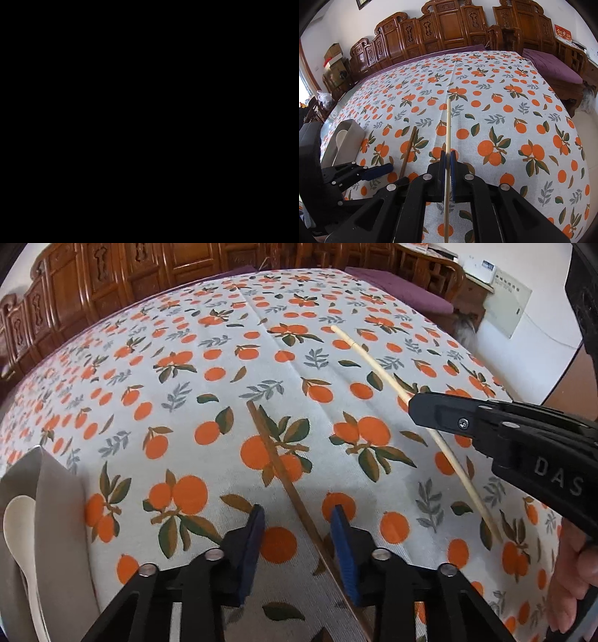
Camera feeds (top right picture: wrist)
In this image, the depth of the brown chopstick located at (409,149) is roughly 0.19 meters.
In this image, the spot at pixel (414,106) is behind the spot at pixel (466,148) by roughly 0.10 meters.
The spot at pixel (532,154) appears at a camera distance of 0.14 meters.
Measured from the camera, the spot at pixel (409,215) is 0.04 meters away.
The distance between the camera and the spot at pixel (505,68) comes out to 0.31 meters.
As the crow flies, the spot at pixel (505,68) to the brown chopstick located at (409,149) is 0.36 meters.
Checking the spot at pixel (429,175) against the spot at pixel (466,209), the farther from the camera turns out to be the spot at pixel (466,209).
